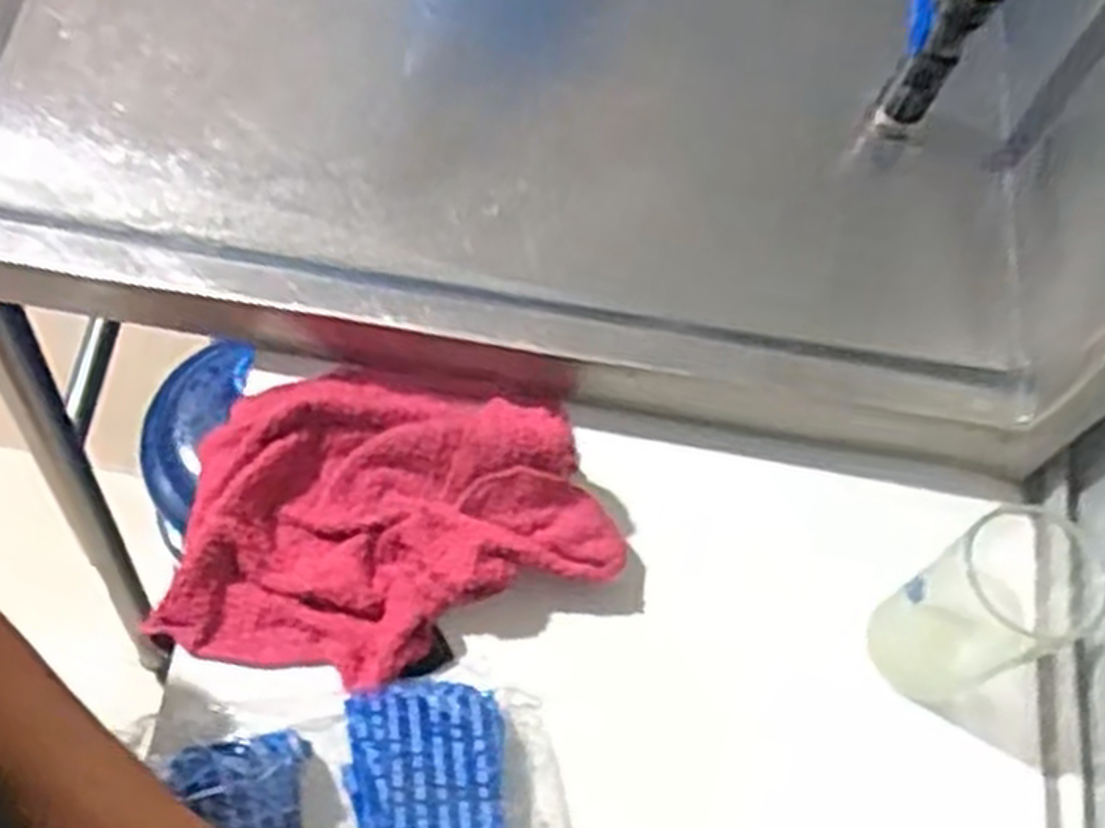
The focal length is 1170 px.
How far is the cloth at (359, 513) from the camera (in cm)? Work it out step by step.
Endpoints: (181, 543), (629, 546)
Physical size ≈ 22.1 cm
Size in the image = √((629 - 181)² + (546 - 543)²) = 448 px
Depth = focal length × physical size / size in the image = 1170 × 22.1 / 448 = 57.7 cm
